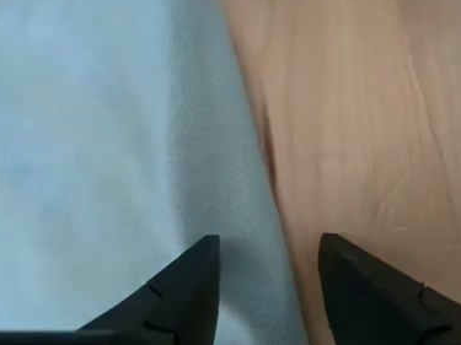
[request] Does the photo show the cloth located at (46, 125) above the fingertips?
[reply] Yep.
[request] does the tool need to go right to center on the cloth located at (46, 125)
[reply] nope
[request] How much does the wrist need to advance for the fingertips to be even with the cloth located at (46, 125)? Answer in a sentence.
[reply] The approach-axis offset between the TCP and the cloth located at (46, 125) is 38 millimeters.
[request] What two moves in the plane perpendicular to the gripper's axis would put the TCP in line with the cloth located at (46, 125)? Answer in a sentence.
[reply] To line the gripper up with the cloth located at (46, 125) in its own frame, it should move 74 millimeters left and 30 millimeters up.
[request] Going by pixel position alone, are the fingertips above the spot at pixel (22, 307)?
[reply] Yep.
